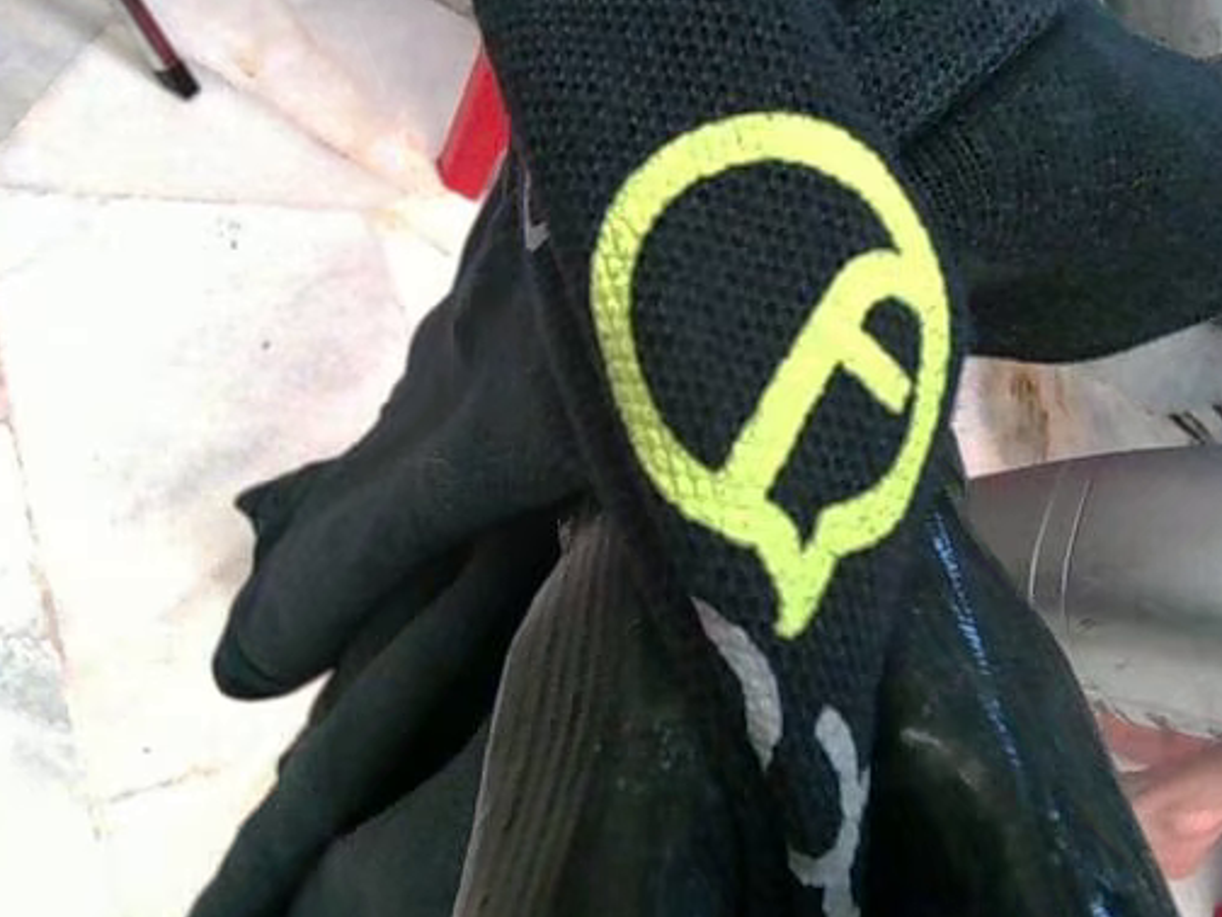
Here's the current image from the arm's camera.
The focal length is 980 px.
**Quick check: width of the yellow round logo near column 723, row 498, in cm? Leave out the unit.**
2.3

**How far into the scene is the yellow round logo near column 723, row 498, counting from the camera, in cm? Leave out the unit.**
5.6

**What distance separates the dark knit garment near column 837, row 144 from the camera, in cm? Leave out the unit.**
6.0

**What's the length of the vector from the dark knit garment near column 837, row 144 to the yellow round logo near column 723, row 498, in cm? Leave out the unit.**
2.3

